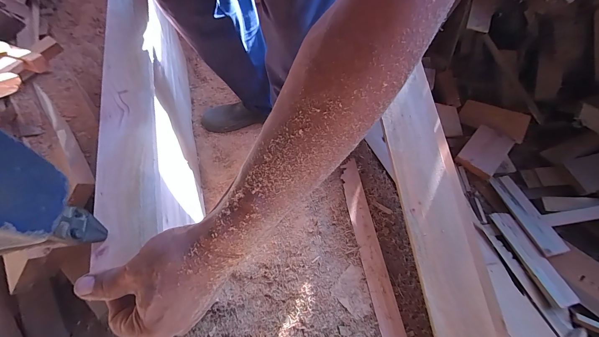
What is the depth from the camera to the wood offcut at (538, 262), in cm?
69.3
